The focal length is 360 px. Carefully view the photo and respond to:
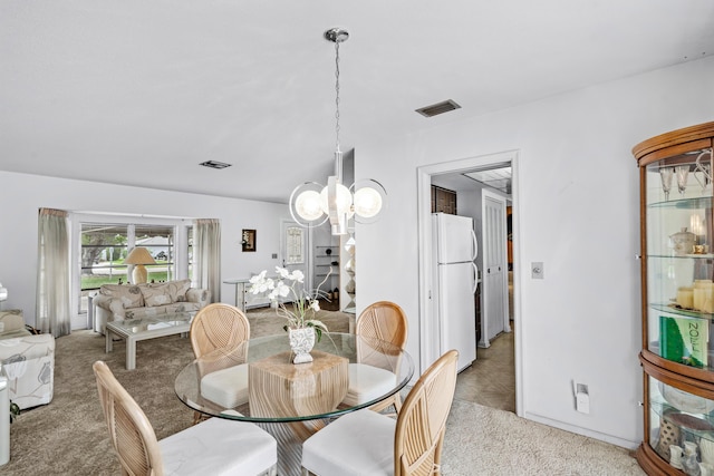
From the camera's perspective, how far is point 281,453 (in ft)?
7.72

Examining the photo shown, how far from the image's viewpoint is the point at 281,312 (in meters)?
7.36

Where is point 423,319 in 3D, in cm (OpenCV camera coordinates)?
(61, 75, 327)

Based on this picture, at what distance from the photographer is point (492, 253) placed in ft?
16.2

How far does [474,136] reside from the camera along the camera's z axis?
2973 mm

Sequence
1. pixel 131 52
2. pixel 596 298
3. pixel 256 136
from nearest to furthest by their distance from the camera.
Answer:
1. pixel 131 52
2. pixel 596 298
3. pixel 256 136

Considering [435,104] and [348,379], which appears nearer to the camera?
[348,379]

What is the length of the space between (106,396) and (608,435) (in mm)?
2853

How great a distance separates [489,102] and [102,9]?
2399mm

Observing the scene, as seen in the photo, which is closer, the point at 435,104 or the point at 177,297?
the point at 435,104

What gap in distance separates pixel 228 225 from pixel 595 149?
21.6ft

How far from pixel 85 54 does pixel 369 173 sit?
7.74ft

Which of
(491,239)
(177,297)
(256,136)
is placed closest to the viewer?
(256,136)

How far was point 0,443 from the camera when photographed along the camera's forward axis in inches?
86.6

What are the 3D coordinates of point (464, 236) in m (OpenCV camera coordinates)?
(1.18, -0.01, 3.92)

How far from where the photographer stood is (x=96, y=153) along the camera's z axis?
13.2 ft

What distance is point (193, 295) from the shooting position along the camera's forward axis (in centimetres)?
595

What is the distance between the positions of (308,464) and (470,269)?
2.98 m

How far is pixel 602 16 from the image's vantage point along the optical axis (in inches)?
67.2

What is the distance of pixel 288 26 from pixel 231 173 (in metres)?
3.71

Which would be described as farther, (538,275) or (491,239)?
(491,239)

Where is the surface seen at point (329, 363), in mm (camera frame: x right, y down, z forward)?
(-147, 679, 1923)

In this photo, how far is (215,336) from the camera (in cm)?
252
